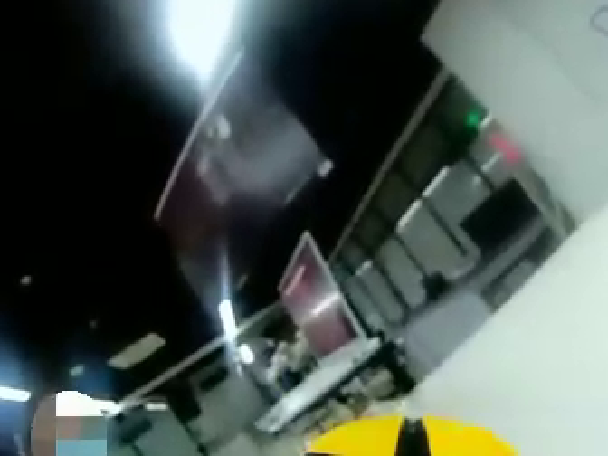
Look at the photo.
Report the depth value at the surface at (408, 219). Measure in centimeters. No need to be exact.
The camera is 474 cm from the surface at (408, 219).

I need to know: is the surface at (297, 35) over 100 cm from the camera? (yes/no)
yes

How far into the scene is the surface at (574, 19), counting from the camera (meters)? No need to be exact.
Roughly 1.92 m from the viewpoint.

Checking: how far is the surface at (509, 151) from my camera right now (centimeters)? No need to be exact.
Estimated at 258 cm.

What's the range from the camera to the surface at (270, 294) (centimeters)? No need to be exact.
528 cm, roughly.

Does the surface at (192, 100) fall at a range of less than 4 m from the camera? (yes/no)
yes

